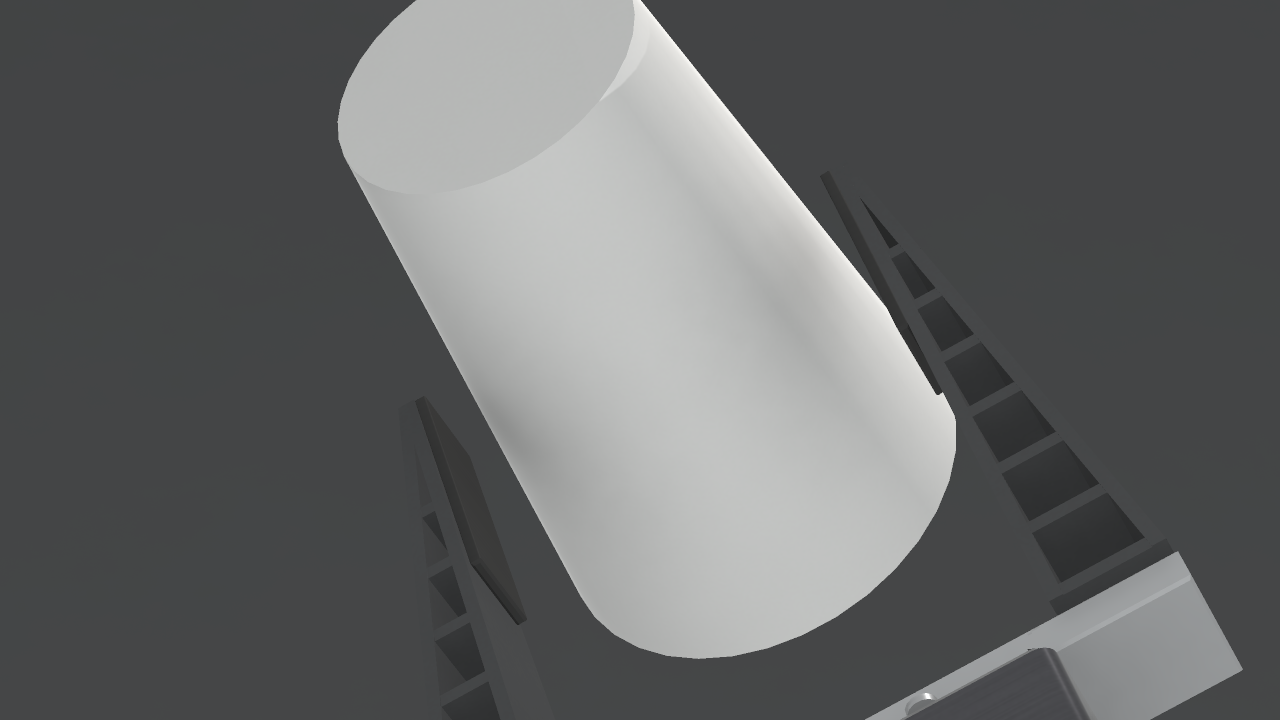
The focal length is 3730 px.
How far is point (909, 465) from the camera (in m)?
0.644
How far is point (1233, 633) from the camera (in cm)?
200.4
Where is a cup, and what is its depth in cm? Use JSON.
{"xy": [646, 321], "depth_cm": 60.2}
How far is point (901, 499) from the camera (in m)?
0.643
